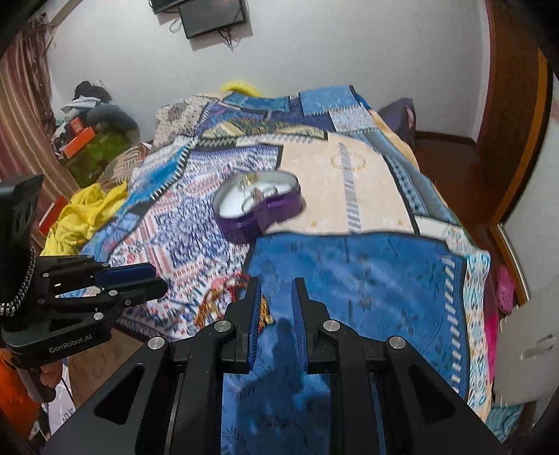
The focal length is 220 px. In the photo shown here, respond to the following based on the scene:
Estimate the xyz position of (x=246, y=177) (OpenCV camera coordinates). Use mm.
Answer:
(-34, -69, 272)

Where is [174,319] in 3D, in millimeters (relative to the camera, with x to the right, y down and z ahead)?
(-89, 79, 170)

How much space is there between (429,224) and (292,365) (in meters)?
0.193

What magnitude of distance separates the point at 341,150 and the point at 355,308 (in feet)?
0.856

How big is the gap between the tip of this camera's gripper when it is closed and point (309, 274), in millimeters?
55

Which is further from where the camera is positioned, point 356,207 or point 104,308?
point 356,207

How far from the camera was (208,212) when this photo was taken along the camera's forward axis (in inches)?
10.66

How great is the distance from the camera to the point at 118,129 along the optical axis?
1.277 meters

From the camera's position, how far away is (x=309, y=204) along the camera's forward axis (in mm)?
245

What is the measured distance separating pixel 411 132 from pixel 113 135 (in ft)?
7.154

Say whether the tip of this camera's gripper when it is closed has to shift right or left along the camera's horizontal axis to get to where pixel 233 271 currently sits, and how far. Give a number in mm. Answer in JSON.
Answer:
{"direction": "left", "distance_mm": 38}

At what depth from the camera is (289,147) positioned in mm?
337

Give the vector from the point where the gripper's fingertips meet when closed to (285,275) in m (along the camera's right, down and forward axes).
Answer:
(0.010, 0.002, 0.053)

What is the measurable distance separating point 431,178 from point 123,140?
231.8cm

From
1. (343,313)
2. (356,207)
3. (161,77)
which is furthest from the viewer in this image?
(161,77)

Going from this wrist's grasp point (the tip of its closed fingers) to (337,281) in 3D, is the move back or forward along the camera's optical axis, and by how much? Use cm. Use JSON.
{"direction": "forward", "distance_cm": 3.3}

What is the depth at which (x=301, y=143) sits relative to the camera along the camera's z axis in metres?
0.340

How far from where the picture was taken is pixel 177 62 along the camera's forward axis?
3.404ft

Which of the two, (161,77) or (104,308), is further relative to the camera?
(161,77)

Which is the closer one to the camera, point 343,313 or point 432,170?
point 343,313

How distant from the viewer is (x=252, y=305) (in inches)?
3.68

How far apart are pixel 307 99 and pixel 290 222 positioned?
64.3 cm

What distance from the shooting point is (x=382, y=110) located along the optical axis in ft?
3.896

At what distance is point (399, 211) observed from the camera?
0.204 m

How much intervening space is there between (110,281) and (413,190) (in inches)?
13.40

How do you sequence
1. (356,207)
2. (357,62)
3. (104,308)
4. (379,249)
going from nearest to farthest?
(104,308) → (379,249) → (356,207) → (357,62)

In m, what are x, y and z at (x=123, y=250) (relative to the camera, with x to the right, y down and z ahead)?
(-0.175, 0.023, 0.209)
